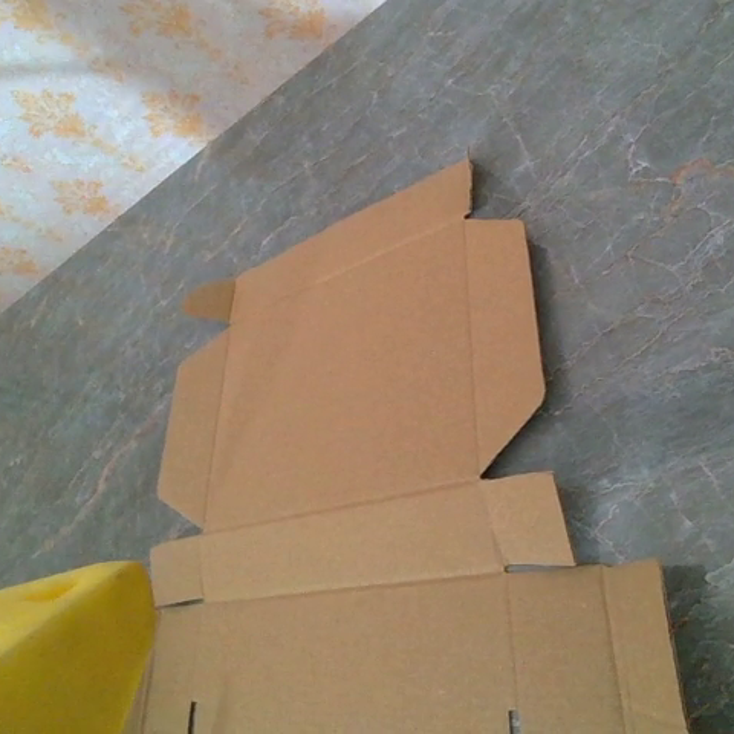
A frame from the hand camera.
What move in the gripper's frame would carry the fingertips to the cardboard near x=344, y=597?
Left by 5.0 cm, down by 15.5 cm, forward by 14.0 cm.
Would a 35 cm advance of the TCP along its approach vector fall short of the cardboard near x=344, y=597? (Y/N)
N.
